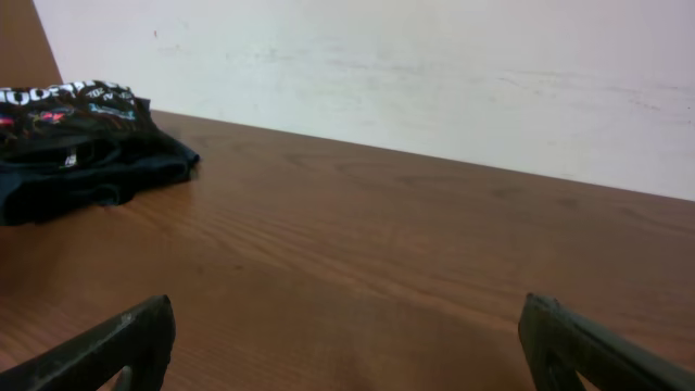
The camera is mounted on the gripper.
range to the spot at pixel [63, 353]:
6 centimeters
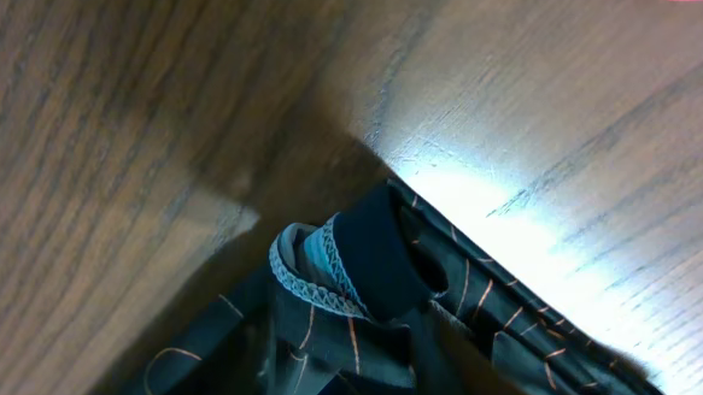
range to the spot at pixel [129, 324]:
13 centimeters
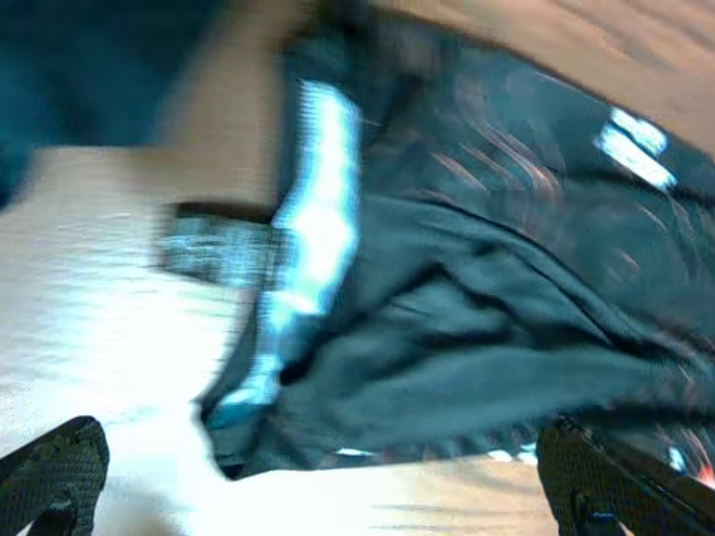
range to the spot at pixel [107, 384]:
21 centimeters
